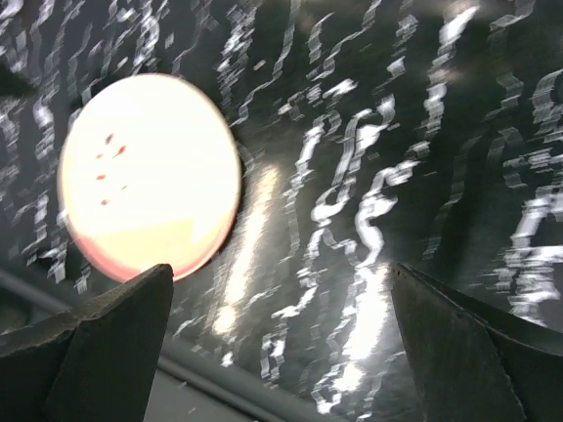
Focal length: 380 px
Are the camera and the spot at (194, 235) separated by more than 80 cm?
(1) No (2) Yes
(1)

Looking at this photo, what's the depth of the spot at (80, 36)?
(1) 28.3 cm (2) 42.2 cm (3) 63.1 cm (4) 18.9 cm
(2)

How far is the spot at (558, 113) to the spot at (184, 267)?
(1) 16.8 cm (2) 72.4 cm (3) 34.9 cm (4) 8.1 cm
(3)

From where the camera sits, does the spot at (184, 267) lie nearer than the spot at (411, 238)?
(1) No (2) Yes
(1)

